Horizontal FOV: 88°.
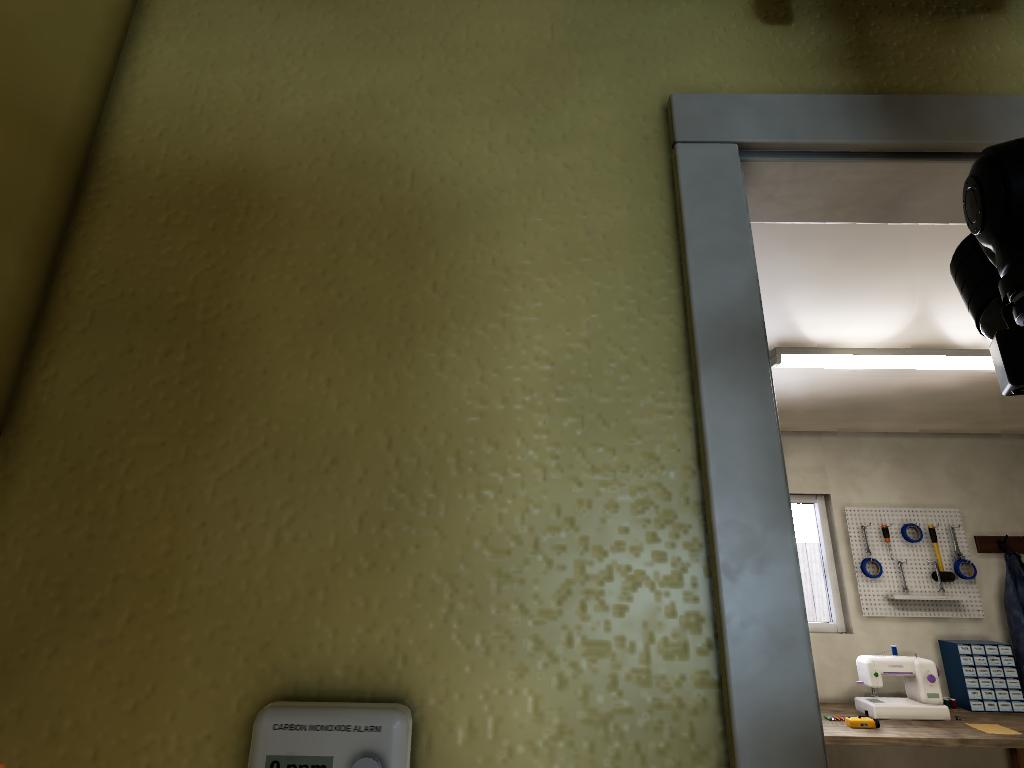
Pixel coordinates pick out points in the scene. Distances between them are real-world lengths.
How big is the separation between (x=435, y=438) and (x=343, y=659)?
200mm

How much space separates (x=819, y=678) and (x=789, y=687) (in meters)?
3.33

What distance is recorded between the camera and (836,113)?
1.960 ft

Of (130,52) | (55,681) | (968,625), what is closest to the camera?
(55,681)

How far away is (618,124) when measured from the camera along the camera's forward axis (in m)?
0.61

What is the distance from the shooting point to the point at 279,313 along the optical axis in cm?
54.4

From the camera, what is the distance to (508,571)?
46.6cm

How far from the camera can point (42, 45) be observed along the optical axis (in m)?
0.55

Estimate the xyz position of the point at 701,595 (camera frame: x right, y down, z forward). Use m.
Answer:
(0.163, 0.182, 0.459)

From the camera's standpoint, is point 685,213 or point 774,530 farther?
point 685,213

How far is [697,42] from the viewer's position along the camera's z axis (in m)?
0.65

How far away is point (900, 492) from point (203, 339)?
397.8 cm

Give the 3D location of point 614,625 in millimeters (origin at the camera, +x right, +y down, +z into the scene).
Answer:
(87, 205, 452)

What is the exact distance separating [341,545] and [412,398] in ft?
0.48

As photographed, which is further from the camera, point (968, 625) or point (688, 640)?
point (968, 625)

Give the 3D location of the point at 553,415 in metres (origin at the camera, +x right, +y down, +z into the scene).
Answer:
(0.040, 0.030, 0.509)

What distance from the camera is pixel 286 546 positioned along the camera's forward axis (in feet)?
1.55

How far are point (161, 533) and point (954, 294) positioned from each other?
211.2 cm

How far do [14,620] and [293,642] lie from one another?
24.2 cm

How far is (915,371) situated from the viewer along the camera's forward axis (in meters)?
2.35

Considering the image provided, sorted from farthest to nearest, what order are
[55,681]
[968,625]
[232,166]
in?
[968,625]
[232,166]
[55,681]

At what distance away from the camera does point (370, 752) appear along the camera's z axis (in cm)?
39.6

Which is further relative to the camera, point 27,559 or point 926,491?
point 926,491
